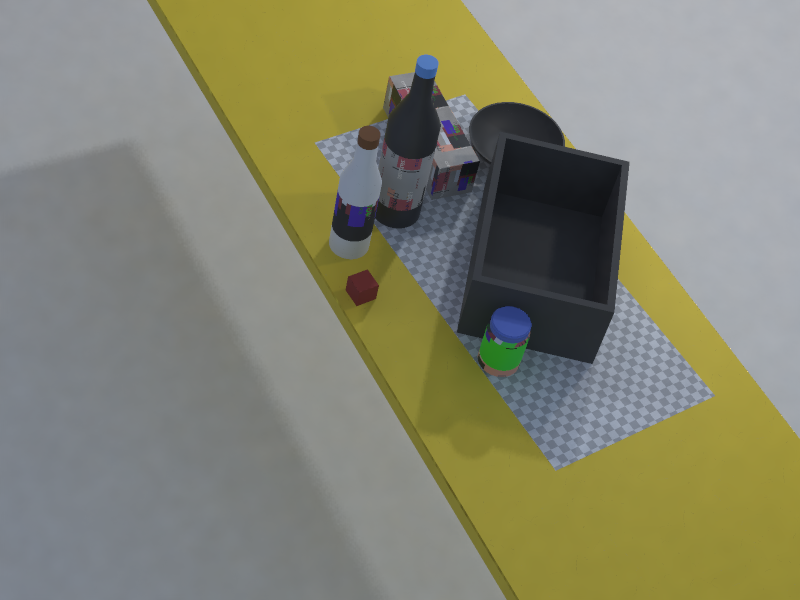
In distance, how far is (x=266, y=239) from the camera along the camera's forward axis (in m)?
2.94

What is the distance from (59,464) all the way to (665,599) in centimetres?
116.3

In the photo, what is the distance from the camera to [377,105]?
2.35 metres

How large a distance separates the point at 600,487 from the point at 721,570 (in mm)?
190

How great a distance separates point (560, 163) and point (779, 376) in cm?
95.8

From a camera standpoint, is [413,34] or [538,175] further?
[413,34]

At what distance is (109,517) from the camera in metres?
2.50

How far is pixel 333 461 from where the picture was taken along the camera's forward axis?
103.70 inches

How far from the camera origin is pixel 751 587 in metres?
1.89

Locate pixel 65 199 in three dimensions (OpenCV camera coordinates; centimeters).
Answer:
(-67.3, -20.2, 292.6)

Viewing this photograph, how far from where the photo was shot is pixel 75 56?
3.19 meters

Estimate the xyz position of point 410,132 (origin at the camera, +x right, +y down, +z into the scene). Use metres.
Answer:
(0.015, -0.235, 2.042)

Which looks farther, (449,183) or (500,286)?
(449,183)

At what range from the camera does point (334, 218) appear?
210.1 cm

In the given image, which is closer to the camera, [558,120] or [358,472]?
[358,472]

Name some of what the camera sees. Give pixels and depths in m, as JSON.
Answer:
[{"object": "block", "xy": [362, 287], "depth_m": 2.067}, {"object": "bottle", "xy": [357, 198], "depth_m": 2.038}]

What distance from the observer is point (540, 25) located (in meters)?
3.49

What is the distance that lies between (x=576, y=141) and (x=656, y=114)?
231 millimetres
